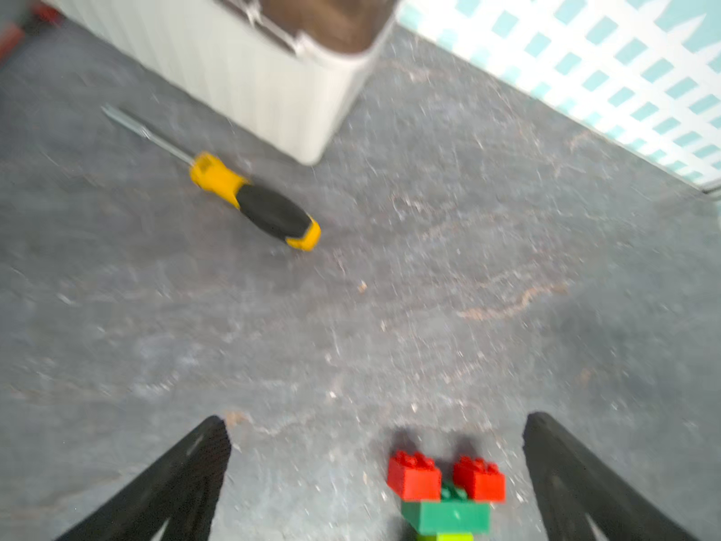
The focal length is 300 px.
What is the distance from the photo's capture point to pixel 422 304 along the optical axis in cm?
30.1

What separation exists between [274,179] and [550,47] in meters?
0.438

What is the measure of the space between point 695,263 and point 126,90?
32.13 inches

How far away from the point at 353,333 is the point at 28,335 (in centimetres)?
21.8

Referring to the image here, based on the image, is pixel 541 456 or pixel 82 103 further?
pixel 82 103

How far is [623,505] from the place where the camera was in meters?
0.060

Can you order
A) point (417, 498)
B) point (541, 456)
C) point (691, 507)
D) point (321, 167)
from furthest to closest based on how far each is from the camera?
point (691, 507)
point (321, 167)
point (417, 498)
point (541, 456)

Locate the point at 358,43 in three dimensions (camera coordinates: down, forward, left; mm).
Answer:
(-120, 168, 0)

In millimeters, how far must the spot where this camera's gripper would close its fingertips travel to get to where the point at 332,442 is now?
171

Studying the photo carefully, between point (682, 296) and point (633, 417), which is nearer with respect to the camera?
point (633, 417)

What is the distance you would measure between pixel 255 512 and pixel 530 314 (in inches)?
12.54

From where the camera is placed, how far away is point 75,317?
212mm

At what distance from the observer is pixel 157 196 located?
24.5 centimetres

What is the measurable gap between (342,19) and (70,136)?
0.731 ft

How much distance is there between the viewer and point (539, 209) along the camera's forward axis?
392mm

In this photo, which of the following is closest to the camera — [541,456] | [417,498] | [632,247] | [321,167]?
[541,456]

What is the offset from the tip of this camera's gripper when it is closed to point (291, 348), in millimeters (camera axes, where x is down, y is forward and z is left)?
(11, 155, 60)

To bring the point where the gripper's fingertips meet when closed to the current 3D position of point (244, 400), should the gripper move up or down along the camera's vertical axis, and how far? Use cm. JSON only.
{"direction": "down", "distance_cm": 4.2}

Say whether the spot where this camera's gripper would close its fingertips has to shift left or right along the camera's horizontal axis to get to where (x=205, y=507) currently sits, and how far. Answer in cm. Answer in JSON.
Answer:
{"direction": "left", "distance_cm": 4.7}

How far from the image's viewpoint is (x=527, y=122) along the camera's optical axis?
42.8cm

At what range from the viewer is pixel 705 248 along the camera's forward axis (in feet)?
1.700

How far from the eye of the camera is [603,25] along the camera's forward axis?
0.382 metres

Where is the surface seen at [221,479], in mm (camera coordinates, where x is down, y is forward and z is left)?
(60, 96, 43)

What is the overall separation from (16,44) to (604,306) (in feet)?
2.101

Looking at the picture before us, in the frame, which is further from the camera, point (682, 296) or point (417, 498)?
point (682, 296)

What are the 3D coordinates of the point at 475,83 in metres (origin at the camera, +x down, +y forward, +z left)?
(-0.243, 0.407, -0.160)

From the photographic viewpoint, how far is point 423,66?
381mm
